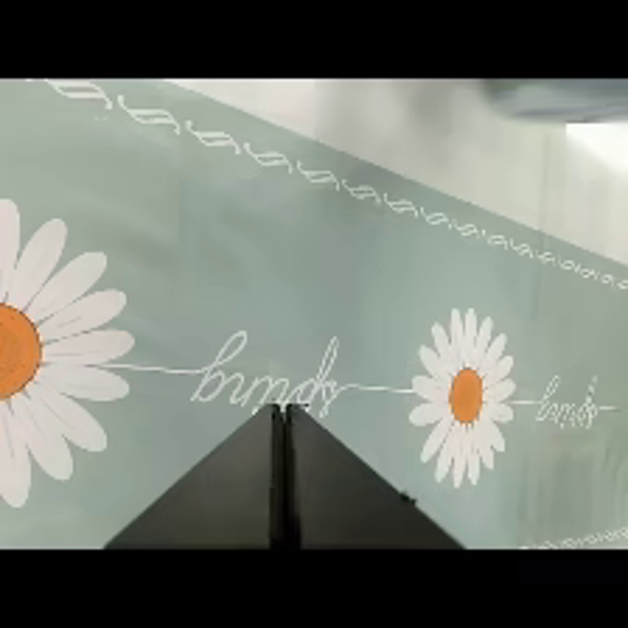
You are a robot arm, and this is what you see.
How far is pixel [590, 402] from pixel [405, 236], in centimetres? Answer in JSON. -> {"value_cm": 27.6}
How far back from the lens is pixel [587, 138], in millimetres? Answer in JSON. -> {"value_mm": 583}
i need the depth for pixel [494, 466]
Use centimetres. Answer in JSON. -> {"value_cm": 49.0}
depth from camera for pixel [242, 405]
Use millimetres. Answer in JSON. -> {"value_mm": 342}
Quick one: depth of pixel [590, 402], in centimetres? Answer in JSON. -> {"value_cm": 58.6}
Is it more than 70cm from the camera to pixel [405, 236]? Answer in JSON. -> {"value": false}
